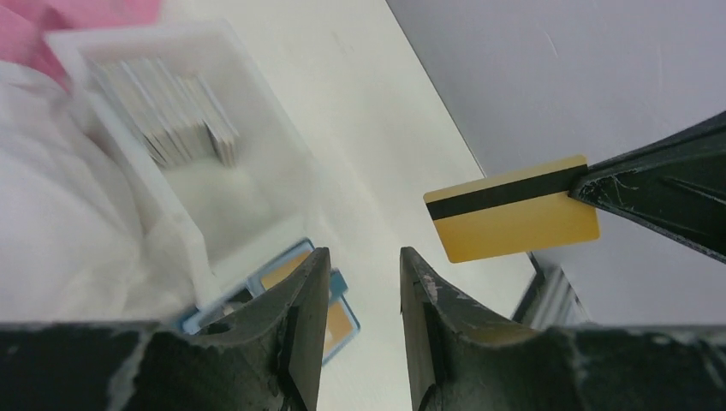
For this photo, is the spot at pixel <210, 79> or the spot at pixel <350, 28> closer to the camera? The spot at pixel <210, 79>.
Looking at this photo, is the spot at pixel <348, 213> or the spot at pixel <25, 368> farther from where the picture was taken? The spot at pixel <348, 213>.
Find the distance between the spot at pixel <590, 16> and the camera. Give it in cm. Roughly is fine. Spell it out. Fifty-three centimetres.
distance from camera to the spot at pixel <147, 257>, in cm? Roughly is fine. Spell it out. Twenty-five centimetres.
